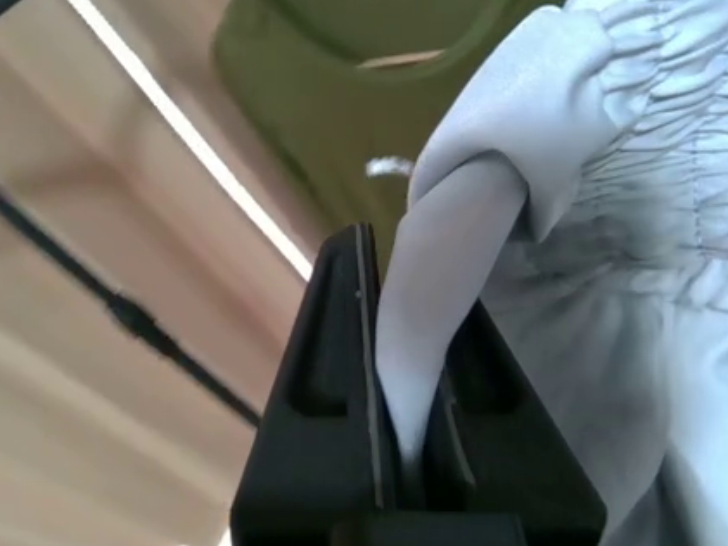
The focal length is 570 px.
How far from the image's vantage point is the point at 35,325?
2.559 feet

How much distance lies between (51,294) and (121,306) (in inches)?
10.03

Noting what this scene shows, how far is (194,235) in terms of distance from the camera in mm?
788

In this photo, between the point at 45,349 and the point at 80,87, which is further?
the point at 45,349

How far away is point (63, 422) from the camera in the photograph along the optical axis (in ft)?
2.99

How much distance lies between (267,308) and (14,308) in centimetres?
37.1

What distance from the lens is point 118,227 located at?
0.72m

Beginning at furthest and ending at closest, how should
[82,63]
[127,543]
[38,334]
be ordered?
[127,543], [38,334], [82,63]

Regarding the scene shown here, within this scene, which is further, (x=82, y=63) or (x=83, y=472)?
(x=83, y=472)

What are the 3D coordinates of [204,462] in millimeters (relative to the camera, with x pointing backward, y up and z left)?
(-1095, -375, 316)

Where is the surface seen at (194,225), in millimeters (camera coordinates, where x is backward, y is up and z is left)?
(-775, 67, 238)

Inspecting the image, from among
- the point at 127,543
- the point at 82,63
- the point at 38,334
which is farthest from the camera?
the point at 127,543

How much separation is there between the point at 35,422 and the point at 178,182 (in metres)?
0.50

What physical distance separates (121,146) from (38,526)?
0.84 metres

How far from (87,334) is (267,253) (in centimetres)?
29.2

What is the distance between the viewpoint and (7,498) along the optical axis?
0.98m

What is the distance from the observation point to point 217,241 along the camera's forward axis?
0.81 m

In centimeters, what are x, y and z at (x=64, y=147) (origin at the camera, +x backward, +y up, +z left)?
(-62.6, 14.5, 34.5)

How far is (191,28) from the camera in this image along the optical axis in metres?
0.59

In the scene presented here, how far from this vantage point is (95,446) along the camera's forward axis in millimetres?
974

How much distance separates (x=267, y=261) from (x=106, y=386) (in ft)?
1.11

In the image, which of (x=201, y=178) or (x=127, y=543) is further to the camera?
(x=127, y=543)

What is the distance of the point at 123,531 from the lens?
1.16m
